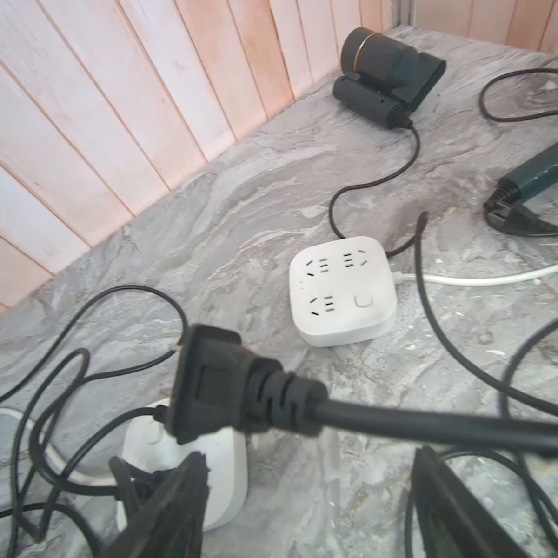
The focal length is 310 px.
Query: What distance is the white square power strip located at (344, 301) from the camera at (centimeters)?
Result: The estimated depth of the white square power strip located at (344, 301) from the camera is 28.1 cm.
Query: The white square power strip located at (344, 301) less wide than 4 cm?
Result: No.
